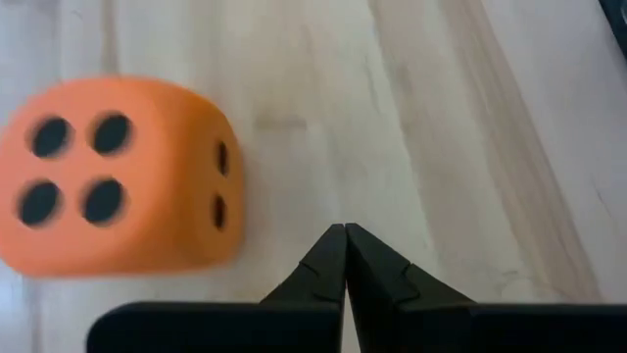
Input: Which one is less deep in the scene, pixel (498, 47) or pixel (554, 239)?
1) pixel (498, 47)
2) pixel (554, 239)
Output: 2
Input: Which sits closer to the camera, pixel (576, 180) or pixel (31, 83), in this frame?
1) pixel (31, 83)
2) pixel (576, 180)
Output: 2
Input: Along the viewing direction, how far away is pixel (395, 235)?
1) 112 millimeters
2) 180 millimeters
Output: 2
Input: How far from pixel (554, 239) is pixel (498, 47)?
1) 233 millimeters
2) 121 millimeters
3) 448 millimeters
Output: 2
Input: distance camera pixel (254, 279)
1) 128 millimeters
2) 65 millimeters
3) 91 millimeters
4) 180 millimeters
Output: 4
Input: Could you tell me how far apart pixel (395, 235) and pixel (31, 83) really are?
1) 266 millimeters
2) 543 millimeters
Output: 1
